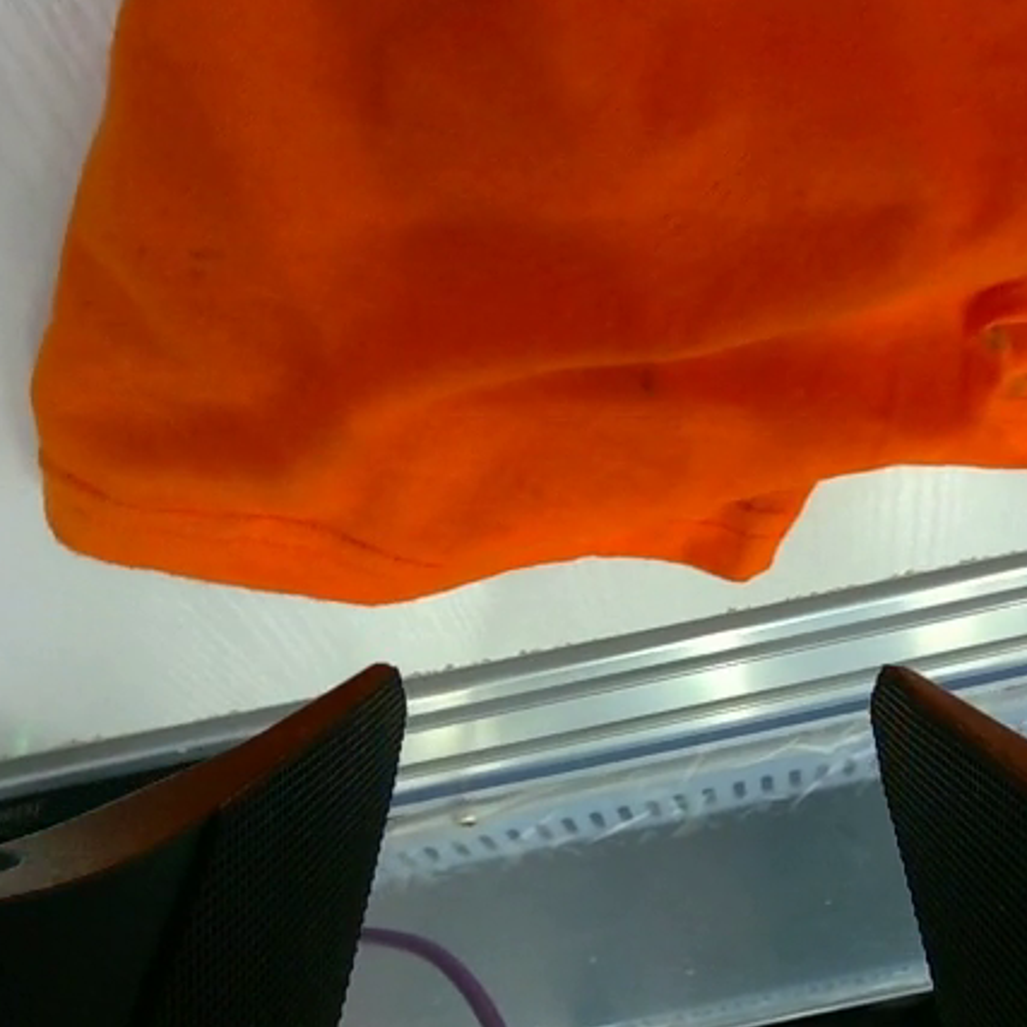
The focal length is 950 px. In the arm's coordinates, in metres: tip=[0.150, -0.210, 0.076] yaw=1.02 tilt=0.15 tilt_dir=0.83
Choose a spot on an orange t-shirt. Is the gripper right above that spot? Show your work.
Orange t-shirt: pixel (448, 292)
Spot straight below the gripper: (596, 460)
Offset right in the picture ≈ -0.022 m
Offset up in the picture ≈ 0.041 m
Picture right, in the arm's axes = (cos(yaw), sin(yaw)) = (cos(1.02), sin(1.02)) = (0.523, 0.852)
Picture up, in the arm's axes = (-sin(yaw), cos(yaw)) = (-0.852, 0.523)
Move = offset right × picture right + offset up × picture up = -0.022 × (0.523, 0.852) + 0.041 × (-0.852, 0.523) = (-0.046, 0.003) m
Goal = tip + move = (0.150, -0.210) + (-0.046, 0.003) = (0.104, -0.207) m
Distance to move = √((-0.046)² + 0.003²) = 0.046 m
Lined up (within 0.02 m)? 0.046 ≥ 0.02, so no
